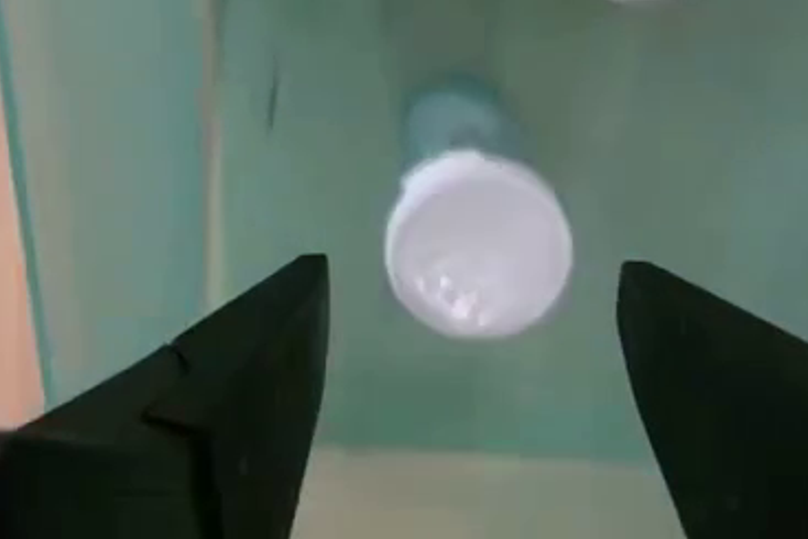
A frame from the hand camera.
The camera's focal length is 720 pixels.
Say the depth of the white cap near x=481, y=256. 9.6 centimeters
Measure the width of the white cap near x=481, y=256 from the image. 2.5 centimeters
